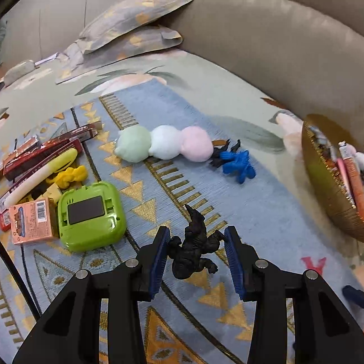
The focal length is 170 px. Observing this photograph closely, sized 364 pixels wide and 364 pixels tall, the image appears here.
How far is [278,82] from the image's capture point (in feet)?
1.122

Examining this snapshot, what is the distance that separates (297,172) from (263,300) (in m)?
0.242

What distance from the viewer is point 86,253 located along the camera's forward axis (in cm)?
13.3

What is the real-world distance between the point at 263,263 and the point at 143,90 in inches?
13.26

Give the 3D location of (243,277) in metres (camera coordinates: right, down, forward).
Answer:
(0.025, 0.041, 0.062)

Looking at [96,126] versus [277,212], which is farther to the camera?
[96,126]

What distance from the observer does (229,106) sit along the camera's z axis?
1.016 ft

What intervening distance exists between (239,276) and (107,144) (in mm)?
214

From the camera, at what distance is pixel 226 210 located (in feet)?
0.571

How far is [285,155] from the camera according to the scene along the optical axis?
9.72 inches

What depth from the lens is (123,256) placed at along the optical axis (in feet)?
0.450

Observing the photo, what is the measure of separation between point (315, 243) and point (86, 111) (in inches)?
15.87

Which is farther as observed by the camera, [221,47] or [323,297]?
[221,47]

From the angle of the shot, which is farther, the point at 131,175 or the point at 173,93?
the point at 173,93

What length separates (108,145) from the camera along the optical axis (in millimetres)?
210

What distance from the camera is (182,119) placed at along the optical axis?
10.07 inches

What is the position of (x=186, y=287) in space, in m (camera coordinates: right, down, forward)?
(0.002, 0.090, 0.127)

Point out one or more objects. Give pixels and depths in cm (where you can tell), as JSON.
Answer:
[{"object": "blue patterned cloth", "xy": [169, 174], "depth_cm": 19.4}, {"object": "three-ball plush", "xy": [164, 143], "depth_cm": 18.8}, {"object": "orange box", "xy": [31, 221]}, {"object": "gold bowl", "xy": [335, 202], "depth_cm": 13.8}]
